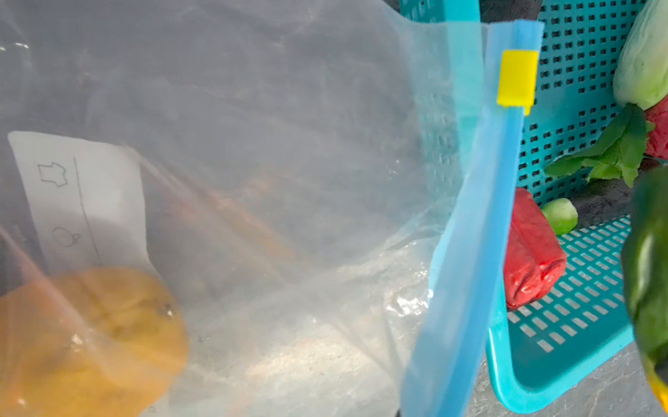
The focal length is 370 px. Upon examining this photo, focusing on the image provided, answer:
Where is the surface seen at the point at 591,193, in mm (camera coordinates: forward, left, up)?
(276, -217, 13)

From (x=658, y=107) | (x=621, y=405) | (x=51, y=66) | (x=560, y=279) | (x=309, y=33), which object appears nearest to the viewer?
(x=51, y=66)

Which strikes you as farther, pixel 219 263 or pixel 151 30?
pixel 219 263

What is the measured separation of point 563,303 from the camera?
0.222m

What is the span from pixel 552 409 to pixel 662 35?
348 mm

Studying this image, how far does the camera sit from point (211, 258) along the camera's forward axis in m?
0.219

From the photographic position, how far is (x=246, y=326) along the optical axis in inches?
9.11

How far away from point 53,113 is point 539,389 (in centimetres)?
26.0

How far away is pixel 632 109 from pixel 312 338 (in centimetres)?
30.0

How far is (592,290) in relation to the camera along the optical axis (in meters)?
0.227

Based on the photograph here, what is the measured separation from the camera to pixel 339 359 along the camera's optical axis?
25.4 cm

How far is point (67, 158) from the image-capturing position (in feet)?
0.639

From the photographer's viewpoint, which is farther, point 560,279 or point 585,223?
point 585,223

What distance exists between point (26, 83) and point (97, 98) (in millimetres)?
23

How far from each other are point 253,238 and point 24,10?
12.8cm

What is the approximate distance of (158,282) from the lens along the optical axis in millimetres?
209

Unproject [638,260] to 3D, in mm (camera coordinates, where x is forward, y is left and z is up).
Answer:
(113, -110, -18)

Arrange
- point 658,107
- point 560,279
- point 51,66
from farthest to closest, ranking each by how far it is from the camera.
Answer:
point 658,107 → point 560,279 → point 51,66

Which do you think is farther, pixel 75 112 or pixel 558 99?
pixel 558 99

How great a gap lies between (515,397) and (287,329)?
0.455ft

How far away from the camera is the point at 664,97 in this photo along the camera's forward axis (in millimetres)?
259

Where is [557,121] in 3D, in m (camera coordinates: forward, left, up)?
(0.282, -0.189, 0.070)

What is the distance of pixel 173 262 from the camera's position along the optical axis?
21.2 centimetres
